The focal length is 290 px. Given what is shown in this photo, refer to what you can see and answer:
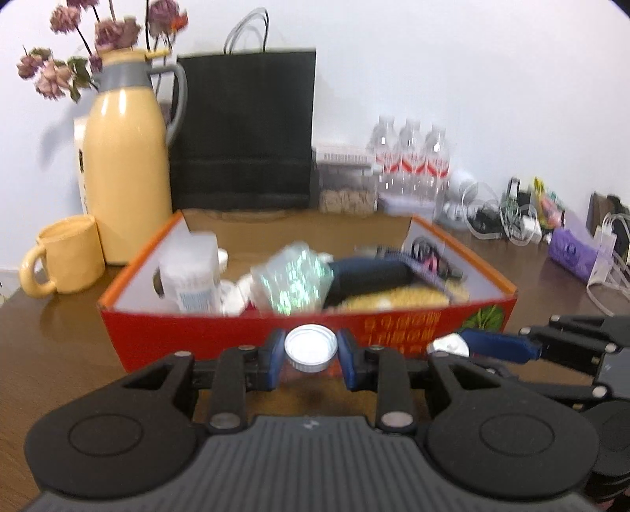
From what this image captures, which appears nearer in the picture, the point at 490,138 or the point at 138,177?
the point at 138,177

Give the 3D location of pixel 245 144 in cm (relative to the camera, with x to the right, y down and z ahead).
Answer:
(-11.4, -20.0, 46.2)

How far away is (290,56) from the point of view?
1.311 ft

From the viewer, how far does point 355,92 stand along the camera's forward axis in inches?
21.21

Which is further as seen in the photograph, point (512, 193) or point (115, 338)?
point (512, 193)

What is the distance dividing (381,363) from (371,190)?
17.59 inches

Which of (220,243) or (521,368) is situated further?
(220,243)

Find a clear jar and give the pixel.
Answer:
(193, 276)

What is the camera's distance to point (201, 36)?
0.441 metres

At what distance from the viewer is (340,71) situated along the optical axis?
20.27 inches

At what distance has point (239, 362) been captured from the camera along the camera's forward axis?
0.092 metres

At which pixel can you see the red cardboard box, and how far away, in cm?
[165, 339], 17.1 cm

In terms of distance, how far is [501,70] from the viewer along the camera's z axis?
1.702 feet

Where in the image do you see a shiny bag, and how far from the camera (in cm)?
(291,282), 21.5 cm

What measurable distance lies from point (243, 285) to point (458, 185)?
52.8 cm

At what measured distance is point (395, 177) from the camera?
57.4 centimetres

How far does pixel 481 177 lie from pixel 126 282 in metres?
0.770

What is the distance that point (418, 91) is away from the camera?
54.5 cm

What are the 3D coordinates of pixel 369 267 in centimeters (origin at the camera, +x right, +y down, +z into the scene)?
(4.5, 0.4, 23.1)

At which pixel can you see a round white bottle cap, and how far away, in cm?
[311,349], 13.0 cm

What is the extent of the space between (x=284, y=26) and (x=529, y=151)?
707 mm
